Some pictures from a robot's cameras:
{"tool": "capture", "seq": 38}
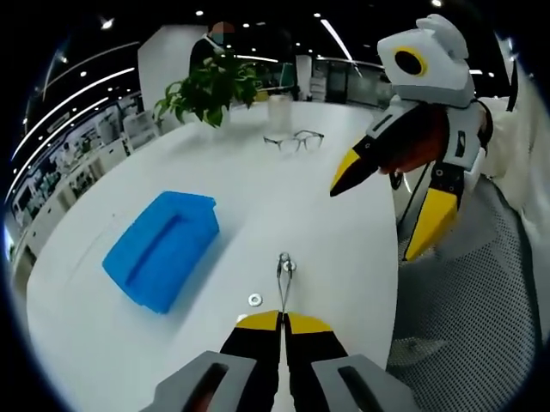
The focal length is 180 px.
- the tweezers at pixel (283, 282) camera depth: 19.5cm
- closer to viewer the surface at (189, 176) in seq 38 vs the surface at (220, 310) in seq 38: the surface at (220, 310) in seq 38
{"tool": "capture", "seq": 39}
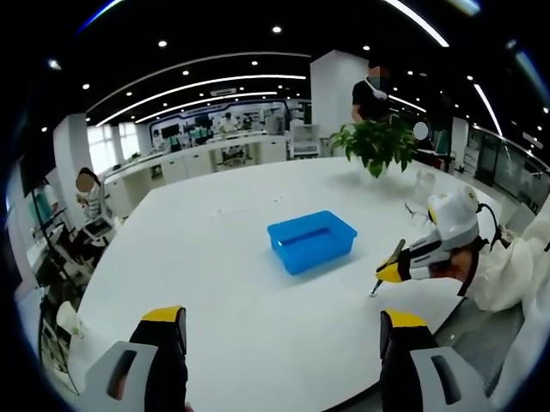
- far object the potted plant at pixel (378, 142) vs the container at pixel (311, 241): the potted plant
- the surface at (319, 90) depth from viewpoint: 287.5cm
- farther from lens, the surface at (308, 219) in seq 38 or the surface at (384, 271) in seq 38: the surface at (308, 219) in seq 38
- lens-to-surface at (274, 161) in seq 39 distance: 265.6cm
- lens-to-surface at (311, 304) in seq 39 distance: 28.1cm
